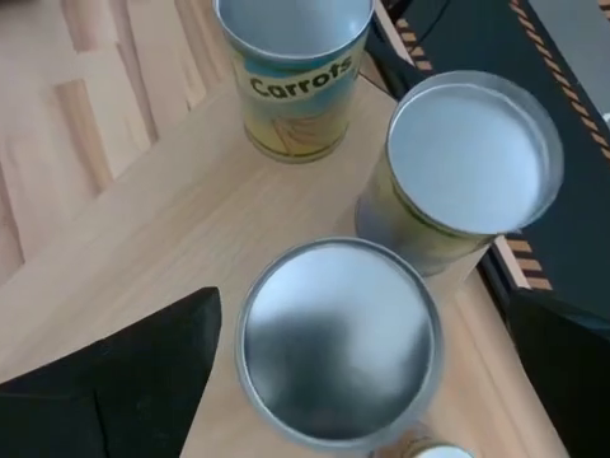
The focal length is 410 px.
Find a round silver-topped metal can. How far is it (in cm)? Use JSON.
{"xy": [341, 347], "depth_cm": 13.4}
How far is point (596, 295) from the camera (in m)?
1.278
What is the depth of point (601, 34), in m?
1.532
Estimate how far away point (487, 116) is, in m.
0.160
